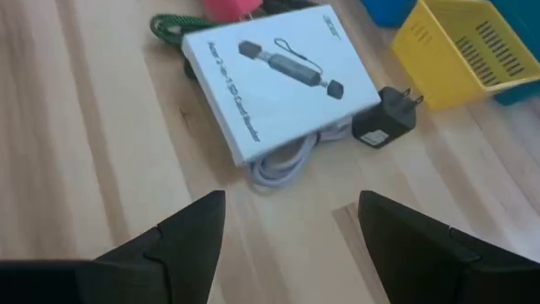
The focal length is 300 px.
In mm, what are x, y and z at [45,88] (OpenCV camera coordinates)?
(-129, -36, 166)

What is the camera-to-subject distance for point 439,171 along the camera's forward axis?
0.28 metres

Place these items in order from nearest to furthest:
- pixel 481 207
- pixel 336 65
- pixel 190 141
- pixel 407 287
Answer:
pixel 407 287 → pixel 190 141 → pixel 336 65 → pixel 481 207

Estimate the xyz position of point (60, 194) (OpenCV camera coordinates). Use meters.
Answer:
(-0.107, 0.022, 0.148)

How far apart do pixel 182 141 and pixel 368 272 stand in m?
0.15

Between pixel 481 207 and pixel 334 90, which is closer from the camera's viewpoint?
pixel 334 90

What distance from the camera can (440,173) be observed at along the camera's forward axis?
0.28 m

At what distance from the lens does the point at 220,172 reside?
0.19 meters

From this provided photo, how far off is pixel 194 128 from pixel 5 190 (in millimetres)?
101

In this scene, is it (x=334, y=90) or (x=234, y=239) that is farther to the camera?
(x=334, y=90)

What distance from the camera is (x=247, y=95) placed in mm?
180

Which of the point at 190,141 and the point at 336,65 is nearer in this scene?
the point at 190,141

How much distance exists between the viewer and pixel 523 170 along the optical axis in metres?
0.34

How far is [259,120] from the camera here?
0.18m

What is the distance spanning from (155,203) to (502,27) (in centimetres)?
42.5

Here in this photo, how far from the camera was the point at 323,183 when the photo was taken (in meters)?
0.22

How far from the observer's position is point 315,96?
19.7 cm

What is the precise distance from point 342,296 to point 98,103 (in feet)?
0.63

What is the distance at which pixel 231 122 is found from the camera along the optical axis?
0.17m

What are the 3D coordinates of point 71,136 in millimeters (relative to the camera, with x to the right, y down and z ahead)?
(-110, -8, 161)

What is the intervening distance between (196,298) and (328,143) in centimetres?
17.8

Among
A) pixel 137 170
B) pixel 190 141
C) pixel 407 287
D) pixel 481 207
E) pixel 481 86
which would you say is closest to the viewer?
pixel 407 287

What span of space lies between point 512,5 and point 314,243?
38.1 cm
